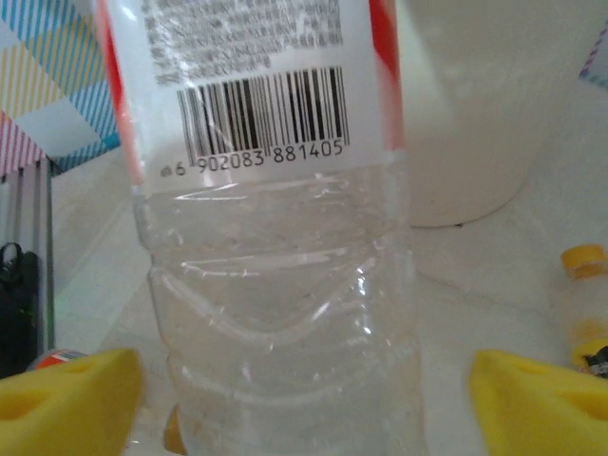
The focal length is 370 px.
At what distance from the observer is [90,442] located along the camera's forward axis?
2.91 inches

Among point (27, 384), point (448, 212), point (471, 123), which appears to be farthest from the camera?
point (448, 212)

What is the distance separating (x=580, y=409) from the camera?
0.222ft

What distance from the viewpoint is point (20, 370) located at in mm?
380

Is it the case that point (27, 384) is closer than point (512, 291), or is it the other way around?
point (27, 384)

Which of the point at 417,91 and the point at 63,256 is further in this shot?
the point at 63,256

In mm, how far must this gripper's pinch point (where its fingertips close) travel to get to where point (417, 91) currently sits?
219

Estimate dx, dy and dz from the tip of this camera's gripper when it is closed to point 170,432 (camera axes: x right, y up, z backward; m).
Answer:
(-0.100, -0.120, -0.189)

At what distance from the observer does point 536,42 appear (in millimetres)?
218

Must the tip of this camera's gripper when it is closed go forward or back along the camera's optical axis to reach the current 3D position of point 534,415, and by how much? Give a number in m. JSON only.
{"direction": "back", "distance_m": 0.023}

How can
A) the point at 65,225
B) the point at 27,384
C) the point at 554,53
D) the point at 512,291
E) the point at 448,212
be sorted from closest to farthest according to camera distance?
the point at 27,384, the point at 554,53, the point at 512,291, the point at 448,212, the point at 65,225

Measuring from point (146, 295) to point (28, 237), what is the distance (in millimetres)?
237

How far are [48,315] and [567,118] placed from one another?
0.65 meters

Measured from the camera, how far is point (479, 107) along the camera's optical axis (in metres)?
0.26

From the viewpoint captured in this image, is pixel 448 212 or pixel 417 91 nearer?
pixel 417 91

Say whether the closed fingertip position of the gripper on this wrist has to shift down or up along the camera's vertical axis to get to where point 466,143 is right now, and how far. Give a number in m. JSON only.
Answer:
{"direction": "up", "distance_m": 0.100}

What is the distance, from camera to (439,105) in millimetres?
257

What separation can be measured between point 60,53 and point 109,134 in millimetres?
143

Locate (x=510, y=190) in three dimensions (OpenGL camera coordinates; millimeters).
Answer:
(204, 38, -359)

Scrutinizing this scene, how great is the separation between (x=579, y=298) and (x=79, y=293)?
51.4 cm

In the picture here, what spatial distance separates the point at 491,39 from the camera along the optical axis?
0.700ft

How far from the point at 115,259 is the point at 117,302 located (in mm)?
63

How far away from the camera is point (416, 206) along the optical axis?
0.36 m

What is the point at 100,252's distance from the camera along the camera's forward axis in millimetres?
468

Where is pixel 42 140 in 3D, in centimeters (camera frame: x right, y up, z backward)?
(-41.9, 14.6, -60.3)

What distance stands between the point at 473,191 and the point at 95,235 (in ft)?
1.49

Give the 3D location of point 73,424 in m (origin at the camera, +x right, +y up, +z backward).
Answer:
(-0.042, -0.036, -0.068)
